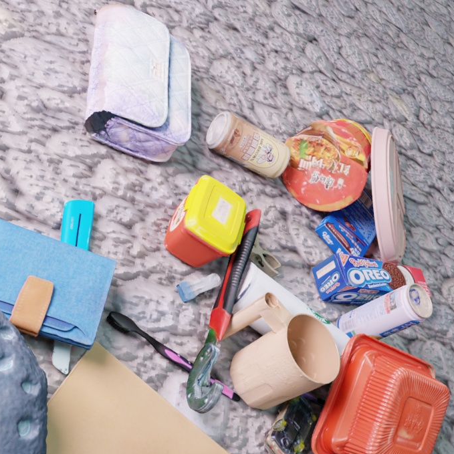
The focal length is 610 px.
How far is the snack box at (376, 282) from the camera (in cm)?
94.0
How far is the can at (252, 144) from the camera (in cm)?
89.0
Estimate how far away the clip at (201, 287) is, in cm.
74.3
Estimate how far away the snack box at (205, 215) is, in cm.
74.9
